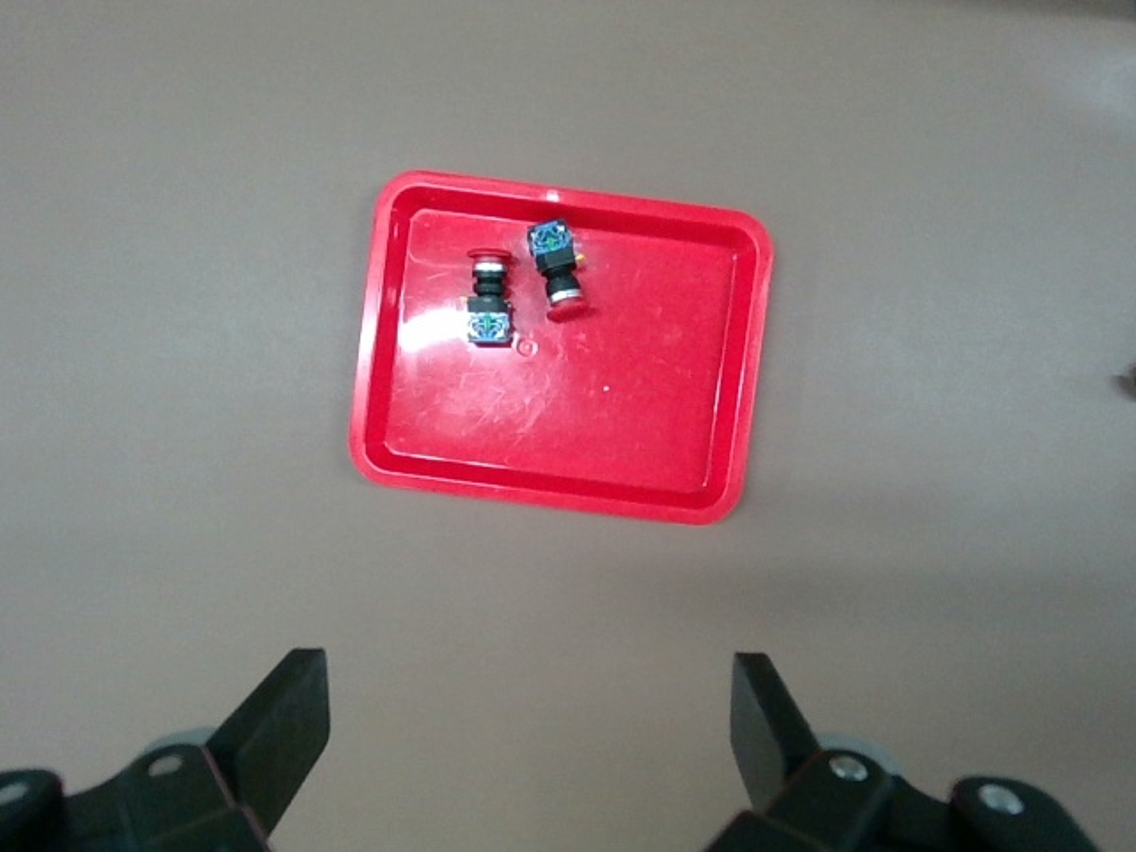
Input: Does the red tray near (613, 409) fit in 50 centimeters of space side to side? Reply YES or NO.
Output: YES
Input: please estimate depth for the red tray near (613, 409)
In cm, please. Answer in a sentence.
Output: Measured from the camera, the red tray near (613, 409) is 60.3 centimeters away.
